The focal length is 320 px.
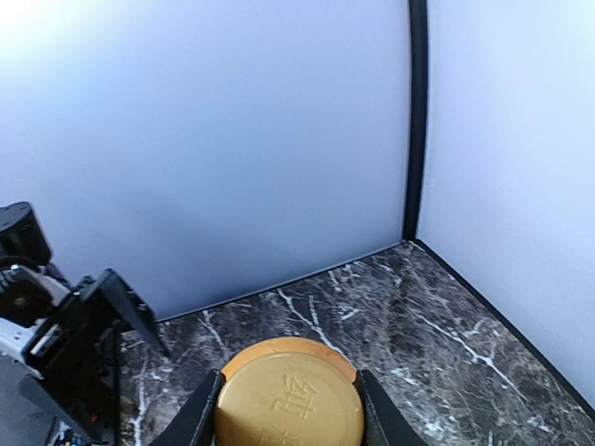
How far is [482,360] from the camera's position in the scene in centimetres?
44.3

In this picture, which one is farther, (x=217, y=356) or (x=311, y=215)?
(x=311, y=215)

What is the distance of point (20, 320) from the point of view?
165 mm

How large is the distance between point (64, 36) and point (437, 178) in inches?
29.74

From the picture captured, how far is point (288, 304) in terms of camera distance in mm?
620

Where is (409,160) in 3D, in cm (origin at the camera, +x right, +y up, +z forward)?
(27.6, 14.5, 68.4)

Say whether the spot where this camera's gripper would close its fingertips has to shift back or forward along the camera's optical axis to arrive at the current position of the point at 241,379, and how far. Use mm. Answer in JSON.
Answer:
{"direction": "back", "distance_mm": 20}

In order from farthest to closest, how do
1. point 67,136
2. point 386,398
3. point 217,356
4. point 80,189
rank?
point 217,356
point 80,189
point 67,136
point 386,398

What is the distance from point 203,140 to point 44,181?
0.294 metres

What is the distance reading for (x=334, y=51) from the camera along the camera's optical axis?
0.508 m

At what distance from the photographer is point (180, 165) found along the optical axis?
0.516m

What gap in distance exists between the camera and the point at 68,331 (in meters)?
0.208

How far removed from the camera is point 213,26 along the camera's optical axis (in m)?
0.421

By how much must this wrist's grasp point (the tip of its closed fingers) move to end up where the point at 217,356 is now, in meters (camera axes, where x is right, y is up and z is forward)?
(-0.129, -0.185, 0.433)

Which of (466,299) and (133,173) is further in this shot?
(466,299)

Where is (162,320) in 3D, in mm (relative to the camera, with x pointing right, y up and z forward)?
(-285, -217, 656)

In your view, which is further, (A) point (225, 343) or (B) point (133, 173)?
(A) point (225, 343)

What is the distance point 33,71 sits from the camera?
0.343m

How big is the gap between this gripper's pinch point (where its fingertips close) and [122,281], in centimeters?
19.8

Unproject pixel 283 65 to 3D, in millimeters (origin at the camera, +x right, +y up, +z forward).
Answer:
(-10, 266, 492)

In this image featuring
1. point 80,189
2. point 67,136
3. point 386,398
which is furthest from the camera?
point 80,189

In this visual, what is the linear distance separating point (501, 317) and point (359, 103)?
1.667 ft

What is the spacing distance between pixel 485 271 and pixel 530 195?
0.201 meters

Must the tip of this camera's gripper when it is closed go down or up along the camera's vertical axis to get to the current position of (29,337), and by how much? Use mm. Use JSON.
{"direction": "down", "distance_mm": 43}

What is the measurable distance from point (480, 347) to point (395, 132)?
0.464m

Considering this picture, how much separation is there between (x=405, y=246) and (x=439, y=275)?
120 mm

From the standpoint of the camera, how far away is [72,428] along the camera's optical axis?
16.4 centimetres
